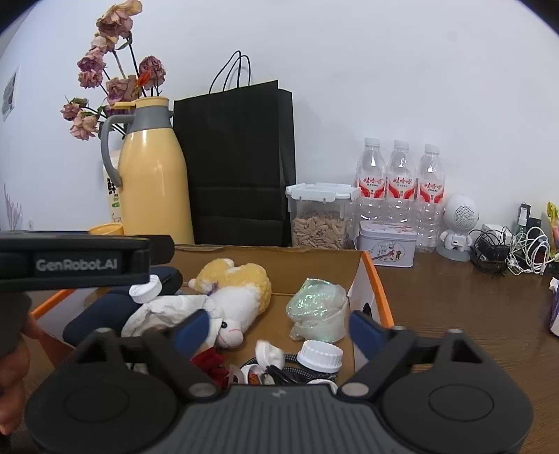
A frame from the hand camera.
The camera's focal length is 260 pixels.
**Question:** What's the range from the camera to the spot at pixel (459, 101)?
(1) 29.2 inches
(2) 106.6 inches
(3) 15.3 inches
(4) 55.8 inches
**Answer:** (3) 15.3 inches

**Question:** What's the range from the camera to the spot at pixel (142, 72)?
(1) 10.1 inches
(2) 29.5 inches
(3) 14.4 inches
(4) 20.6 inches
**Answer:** (3) 14.4 inches

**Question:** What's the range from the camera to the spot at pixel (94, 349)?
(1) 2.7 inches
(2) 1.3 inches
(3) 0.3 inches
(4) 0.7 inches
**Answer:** (1) 2.7 inches

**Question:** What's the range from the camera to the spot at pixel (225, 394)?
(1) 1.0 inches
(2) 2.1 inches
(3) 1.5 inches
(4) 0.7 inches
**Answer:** (2) 2.1 inches

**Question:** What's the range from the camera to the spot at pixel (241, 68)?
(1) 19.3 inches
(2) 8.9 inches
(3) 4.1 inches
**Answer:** (1) 19.3 inches

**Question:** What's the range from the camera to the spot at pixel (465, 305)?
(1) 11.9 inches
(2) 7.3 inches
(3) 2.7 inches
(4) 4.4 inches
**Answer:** (1) 11.9 inches

